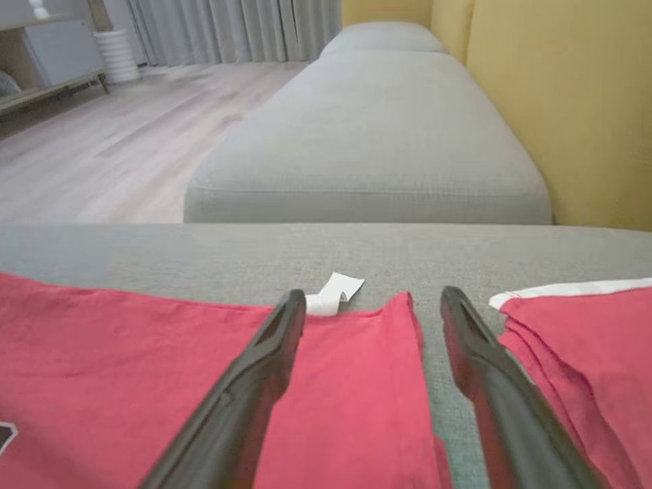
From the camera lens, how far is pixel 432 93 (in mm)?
734

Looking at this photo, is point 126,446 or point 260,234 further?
point 260,234

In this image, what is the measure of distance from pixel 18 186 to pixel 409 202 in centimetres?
166.1

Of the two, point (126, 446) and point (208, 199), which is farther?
point (208, 199)

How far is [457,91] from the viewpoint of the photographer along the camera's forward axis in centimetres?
76.4

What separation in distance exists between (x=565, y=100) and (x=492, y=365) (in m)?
0.600

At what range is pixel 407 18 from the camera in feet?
7.352

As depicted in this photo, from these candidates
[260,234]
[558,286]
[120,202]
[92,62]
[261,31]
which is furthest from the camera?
[261,31]

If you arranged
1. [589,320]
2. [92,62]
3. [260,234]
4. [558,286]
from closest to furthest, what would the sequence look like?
[589,320] → [558,286] → [260,234] → [92,62]

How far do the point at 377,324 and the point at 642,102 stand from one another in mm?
420

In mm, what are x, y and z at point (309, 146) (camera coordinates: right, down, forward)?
(-24, -150, 532)

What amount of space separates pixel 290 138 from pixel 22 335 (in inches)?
16.89

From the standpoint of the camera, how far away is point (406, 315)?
0.193m

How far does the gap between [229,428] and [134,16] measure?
4237 millimetres

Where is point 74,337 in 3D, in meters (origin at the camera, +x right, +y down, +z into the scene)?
(-0.155, 0.058, 0.219)

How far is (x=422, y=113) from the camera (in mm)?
623

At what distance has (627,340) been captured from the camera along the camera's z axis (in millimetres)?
138

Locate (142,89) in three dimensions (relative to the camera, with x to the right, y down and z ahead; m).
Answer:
(-1.351, -1.146, 2.714)

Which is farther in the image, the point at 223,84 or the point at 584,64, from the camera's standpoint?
the point at 223,84

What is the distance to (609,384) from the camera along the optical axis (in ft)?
0.388

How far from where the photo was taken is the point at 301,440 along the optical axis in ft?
0.490

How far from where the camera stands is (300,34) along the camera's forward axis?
3199mm

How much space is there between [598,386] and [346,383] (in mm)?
115
